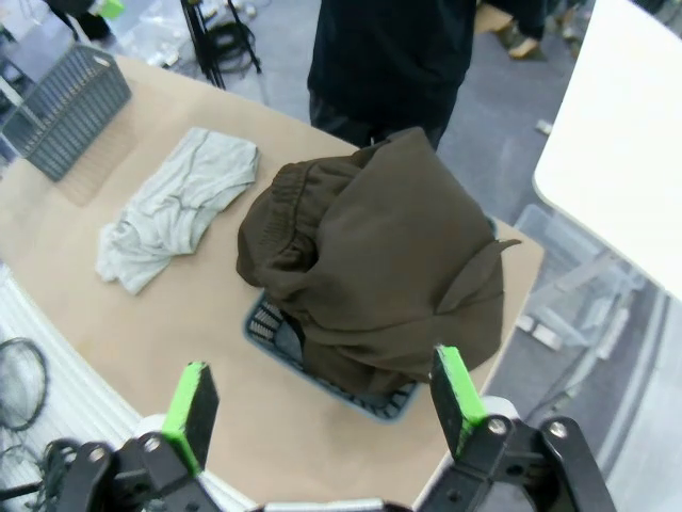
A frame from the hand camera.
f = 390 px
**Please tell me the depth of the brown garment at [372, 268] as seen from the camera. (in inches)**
I'd say 14.0 inches.

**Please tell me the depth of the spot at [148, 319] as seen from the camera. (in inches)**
I'd say 23.4 inches.

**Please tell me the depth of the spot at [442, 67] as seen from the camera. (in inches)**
I'd say 25.7 inches.

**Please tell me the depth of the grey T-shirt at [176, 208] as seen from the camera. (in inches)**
I'd say 24.7 inches.

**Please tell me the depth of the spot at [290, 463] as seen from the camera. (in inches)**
I'd say 20.4 inches.

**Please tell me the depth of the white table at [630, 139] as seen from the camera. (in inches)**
I'd say 27.5 inches.

